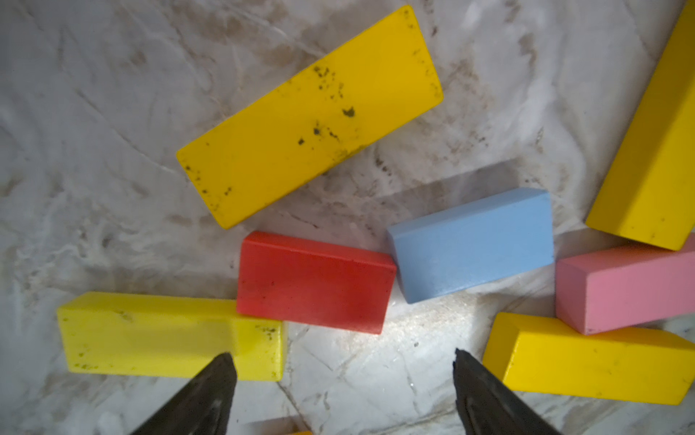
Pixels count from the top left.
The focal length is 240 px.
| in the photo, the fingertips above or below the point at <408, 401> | Above |
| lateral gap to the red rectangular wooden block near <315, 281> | Left 1 cm |
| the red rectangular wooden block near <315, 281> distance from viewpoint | 10 cm |
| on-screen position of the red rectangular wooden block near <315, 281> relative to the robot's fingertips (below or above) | Above |
